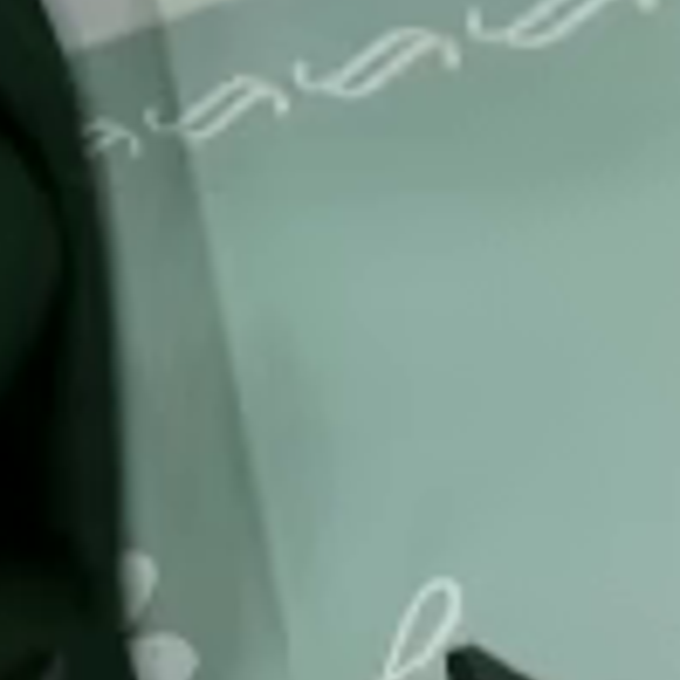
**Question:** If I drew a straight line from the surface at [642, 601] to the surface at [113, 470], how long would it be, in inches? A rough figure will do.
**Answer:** 4 in

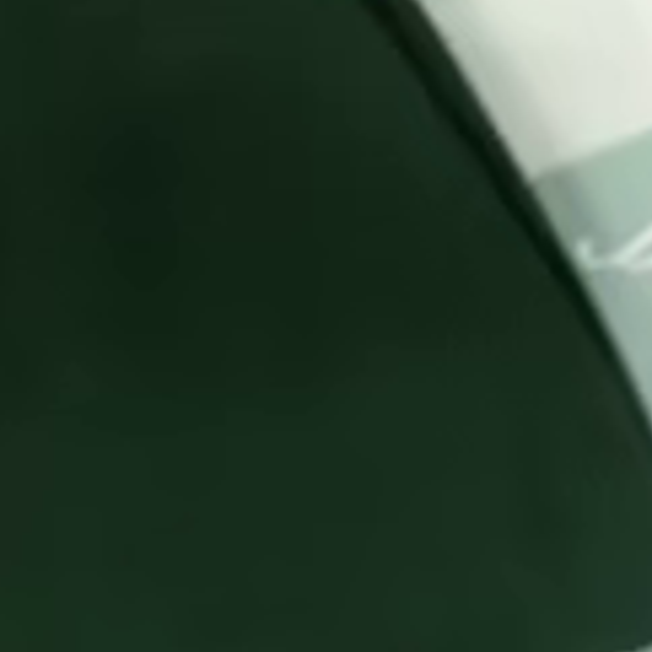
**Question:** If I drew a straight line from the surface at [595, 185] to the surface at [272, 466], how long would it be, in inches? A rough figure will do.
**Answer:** 3 in

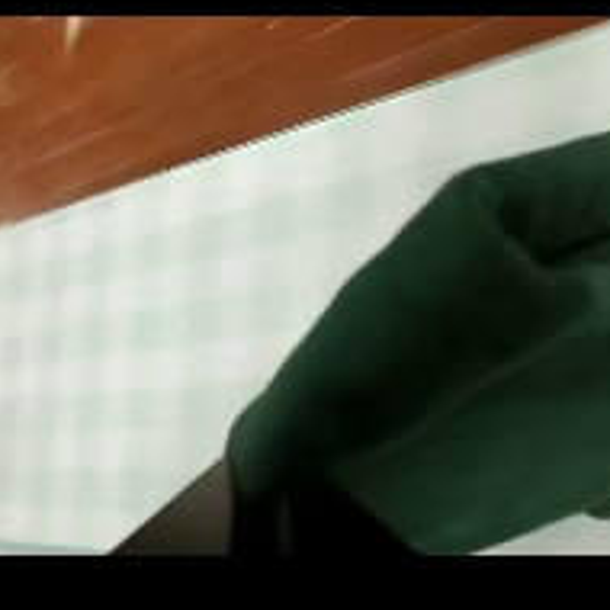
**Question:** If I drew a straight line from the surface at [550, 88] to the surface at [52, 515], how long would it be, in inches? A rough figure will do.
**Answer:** 25 in

